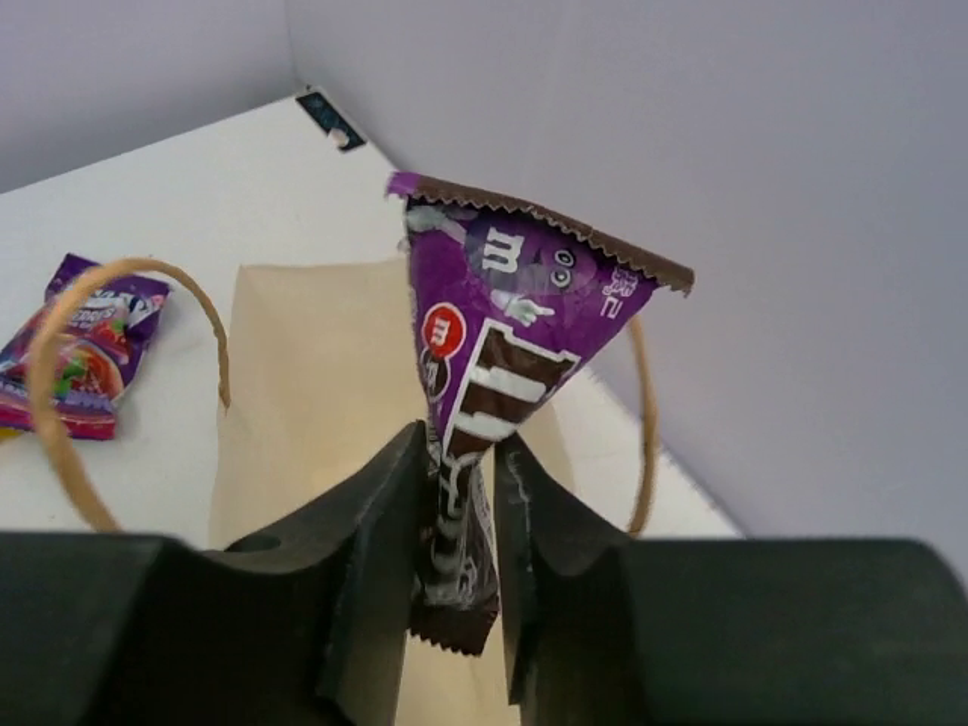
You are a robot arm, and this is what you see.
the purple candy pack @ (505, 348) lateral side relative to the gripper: Right.
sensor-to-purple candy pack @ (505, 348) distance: 12cm.
